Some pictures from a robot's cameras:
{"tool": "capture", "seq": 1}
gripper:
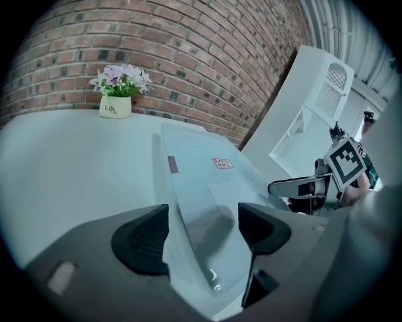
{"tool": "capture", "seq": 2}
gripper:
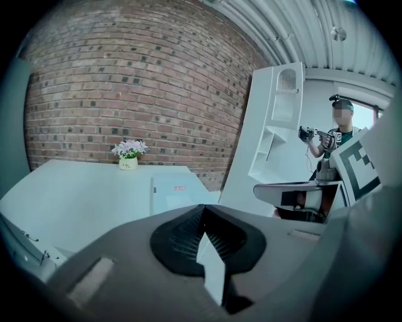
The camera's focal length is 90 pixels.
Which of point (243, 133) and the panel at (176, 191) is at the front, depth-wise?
Of point (243, 133) and the panel at (176, 191), the camera is closer to the panel at (176, 191).
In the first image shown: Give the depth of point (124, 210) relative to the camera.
The camera depth at point (124, 210) is 11.3 cm.
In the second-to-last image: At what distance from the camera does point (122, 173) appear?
Looking through the camera, point (122, 173) is about 15.3 cm away.
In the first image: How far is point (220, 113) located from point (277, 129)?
A string stretched from point (220, 113) to point (277, 129) would measure 50.0 cm.
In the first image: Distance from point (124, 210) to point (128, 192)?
Taking depth into account, point (128, 192) and point (124, 210) are 3.2 cm apart.
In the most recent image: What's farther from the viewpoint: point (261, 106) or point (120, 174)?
Out of point (261, 106) and point (120, 174), the one further from the camera is point (261, 106).
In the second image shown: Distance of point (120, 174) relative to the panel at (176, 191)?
As the crow flies, the panel at (176, 191) to point (120, 174) is 39.1 cm.
